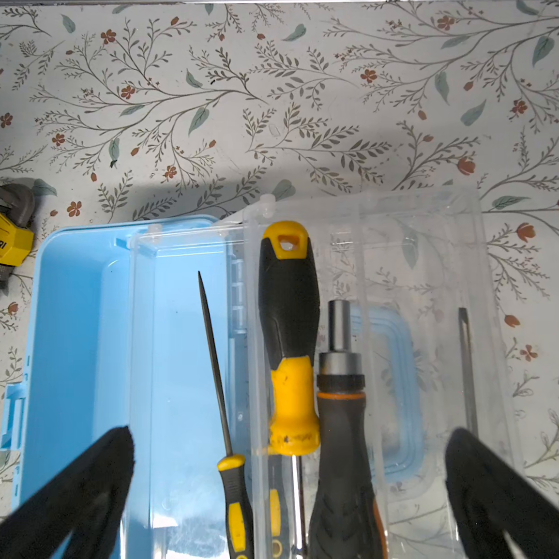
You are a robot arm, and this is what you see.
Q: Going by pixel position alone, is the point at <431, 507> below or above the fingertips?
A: Below.
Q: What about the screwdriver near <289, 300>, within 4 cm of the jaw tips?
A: No.
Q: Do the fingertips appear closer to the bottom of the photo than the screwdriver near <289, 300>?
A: Yes.
